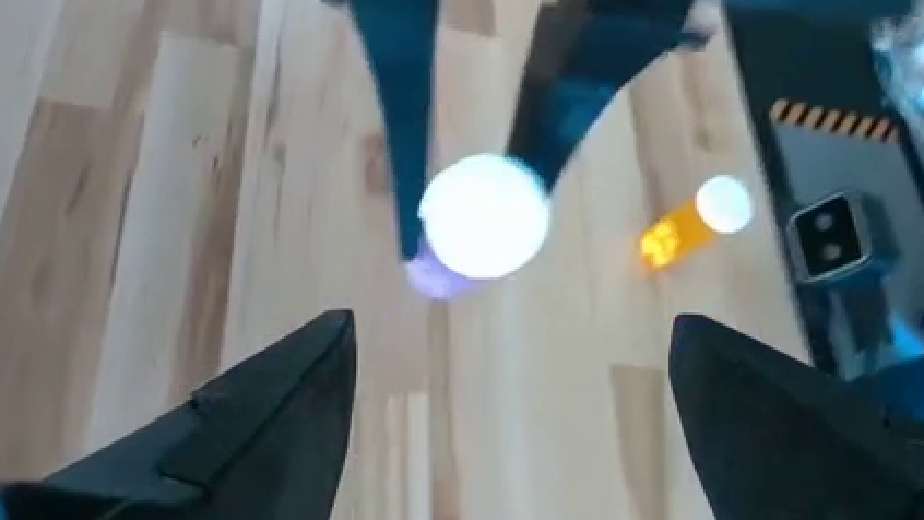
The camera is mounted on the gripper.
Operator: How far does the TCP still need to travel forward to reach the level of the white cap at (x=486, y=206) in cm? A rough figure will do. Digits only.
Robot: 6
